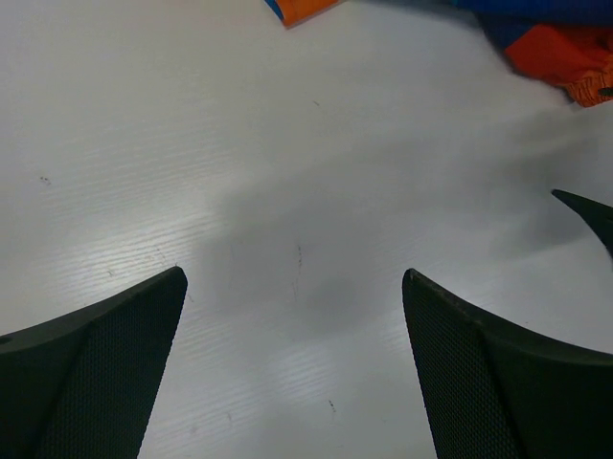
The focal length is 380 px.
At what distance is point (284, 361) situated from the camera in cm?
30.9

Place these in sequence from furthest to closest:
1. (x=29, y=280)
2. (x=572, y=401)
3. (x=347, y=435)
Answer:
(x=347, y=435)
(x=29, y=280)
(x=572, y=401)

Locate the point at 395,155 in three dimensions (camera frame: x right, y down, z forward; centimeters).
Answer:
(7.6, -6.7, 32.3)

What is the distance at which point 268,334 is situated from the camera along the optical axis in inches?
12.05

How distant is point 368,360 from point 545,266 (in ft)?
0.632

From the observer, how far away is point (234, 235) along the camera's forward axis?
300mm

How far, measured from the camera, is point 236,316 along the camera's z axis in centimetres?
30.1

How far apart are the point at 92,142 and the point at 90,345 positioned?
0.243 meters

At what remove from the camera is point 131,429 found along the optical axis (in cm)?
10.5

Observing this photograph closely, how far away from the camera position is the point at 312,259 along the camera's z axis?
311 millimetres

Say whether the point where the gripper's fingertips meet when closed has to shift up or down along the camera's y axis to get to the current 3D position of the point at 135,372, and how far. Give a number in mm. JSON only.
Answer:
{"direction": "down", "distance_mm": 23}

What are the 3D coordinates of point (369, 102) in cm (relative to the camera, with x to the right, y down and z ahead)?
(5.3, -11.0, 31.8)

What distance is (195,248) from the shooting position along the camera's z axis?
295mm

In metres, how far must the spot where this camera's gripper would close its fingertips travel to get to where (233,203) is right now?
0.164

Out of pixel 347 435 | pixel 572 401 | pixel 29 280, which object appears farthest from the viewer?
pixel 347 435

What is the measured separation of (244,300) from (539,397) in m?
0.258

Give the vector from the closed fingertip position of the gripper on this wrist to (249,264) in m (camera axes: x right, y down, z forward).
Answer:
(-0.040, 0.009, 0.153)

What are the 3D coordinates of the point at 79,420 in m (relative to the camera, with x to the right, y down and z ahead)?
(-0.049, 0.041, 0.081)

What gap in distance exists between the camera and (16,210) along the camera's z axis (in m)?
0.272

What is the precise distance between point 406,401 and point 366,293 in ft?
0.342

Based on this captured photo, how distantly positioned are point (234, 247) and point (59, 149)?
0.147 metres

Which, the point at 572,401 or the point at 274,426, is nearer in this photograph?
the point at 572,401

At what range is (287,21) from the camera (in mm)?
297

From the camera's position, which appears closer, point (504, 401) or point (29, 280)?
point (504, 401)

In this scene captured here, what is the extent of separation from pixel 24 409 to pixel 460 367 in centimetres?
9.2

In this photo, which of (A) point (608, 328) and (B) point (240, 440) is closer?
(B) point (240, 440)

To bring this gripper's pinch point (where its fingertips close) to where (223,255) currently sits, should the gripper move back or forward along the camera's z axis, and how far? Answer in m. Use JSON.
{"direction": "forward", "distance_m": 0.149}
